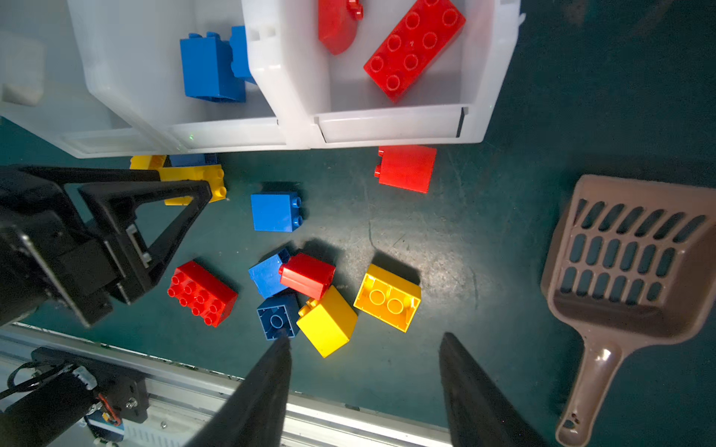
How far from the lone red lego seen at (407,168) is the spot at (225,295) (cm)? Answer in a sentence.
Between the spot at (225,295) and the lone red lego seen at (407,168), the distance is 21.9 cm.
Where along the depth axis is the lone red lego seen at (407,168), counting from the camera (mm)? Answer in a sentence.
The camera sees the lone red lego seen at (407,168) at a depth of 191 mm.
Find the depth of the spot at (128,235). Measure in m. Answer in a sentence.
In this image, the depth of the spot at (128,235) is roughly 0.146 m.
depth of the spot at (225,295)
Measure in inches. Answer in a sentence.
The distance between the lens and the spot at (225,295) is 10.2 in.
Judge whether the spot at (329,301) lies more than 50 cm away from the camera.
no
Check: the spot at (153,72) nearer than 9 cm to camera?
no
